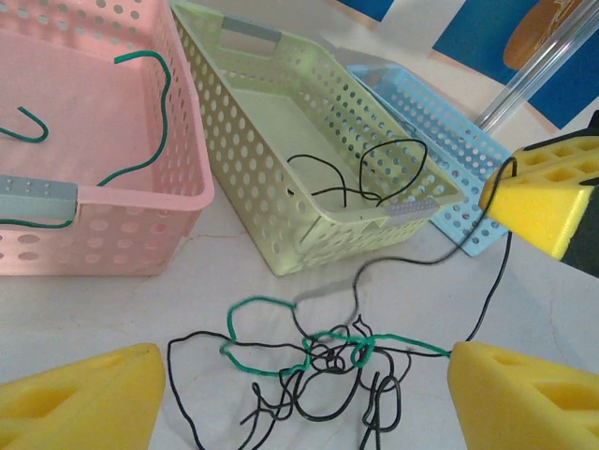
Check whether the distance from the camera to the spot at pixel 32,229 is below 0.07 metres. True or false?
false
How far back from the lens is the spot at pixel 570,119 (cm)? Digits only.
70.0
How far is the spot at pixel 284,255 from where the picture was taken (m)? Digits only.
0.274
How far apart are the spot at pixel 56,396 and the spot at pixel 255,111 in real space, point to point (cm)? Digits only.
41.2
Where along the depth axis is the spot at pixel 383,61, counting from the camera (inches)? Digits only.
24.1
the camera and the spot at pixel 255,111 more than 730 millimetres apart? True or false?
false
